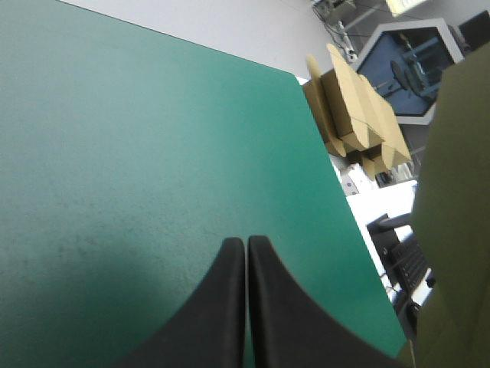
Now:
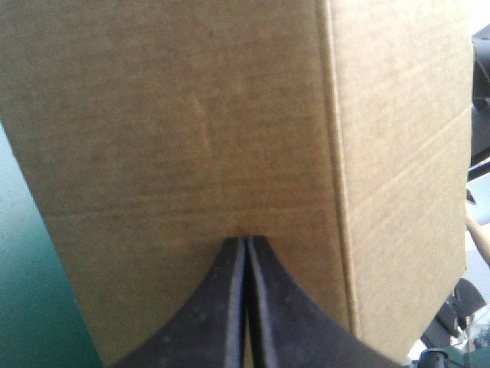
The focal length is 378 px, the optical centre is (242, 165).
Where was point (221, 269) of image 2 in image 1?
on the gripper
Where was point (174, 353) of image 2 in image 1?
on the gripper
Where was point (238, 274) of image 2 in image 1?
on the gripper
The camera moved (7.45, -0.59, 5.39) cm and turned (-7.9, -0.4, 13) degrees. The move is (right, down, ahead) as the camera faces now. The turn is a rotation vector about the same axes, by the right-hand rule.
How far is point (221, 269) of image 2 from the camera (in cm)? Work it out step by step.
Same point in image 1: it moves with the camera, so can't triangulate
Depth ≈ 9.4 cm
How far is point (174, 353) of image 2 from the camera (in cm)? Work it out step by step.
Same point in image 1: it moves with the camera, so can't triangulate
Depth ≈ 6.2 cm
